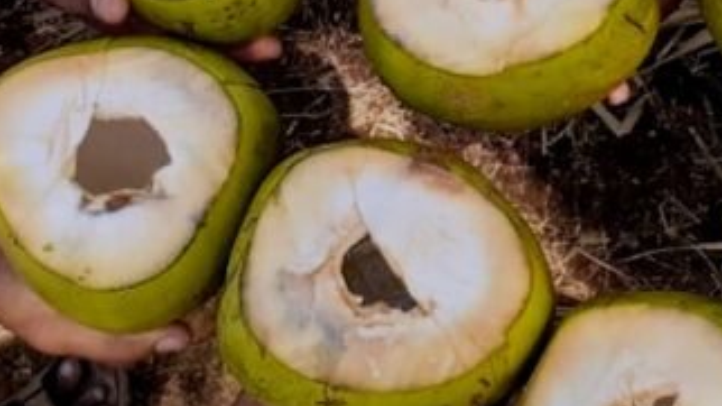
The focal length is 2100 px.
is the white coconut flesh at <382, 272> thinner than 7 centimetres across
Answer: Nope.
How far into the scene is the coconut with hole at <117, 173>, counting from the camera (cm)? No need to be exact.
Answer: 114 centimetres.
